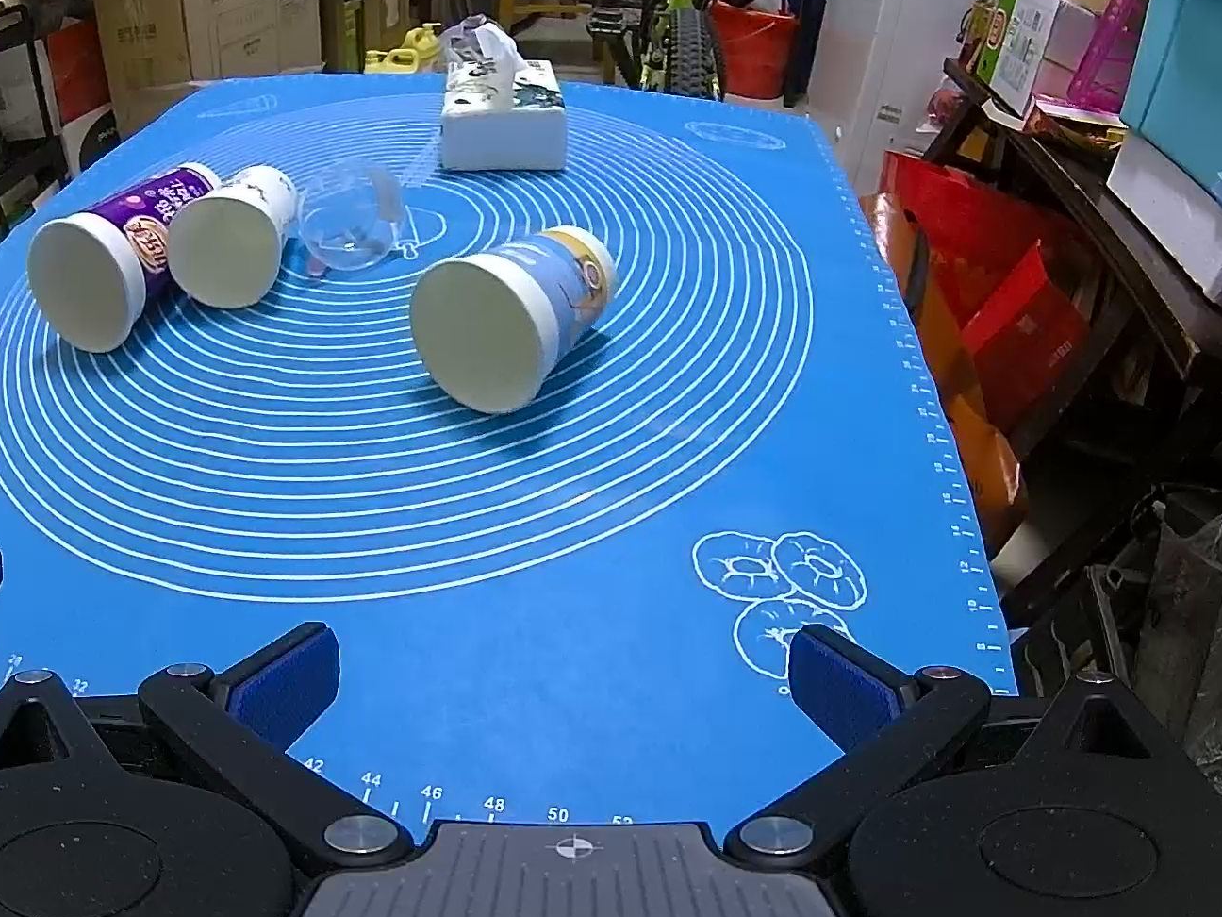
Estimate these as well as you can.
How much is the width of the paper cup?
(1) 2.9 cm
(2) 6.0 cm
2
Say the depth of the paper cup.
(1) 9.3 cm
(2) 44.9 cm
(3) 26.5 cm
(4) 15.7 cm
3
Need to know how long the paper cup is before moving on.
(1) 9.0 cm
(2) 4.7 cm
1
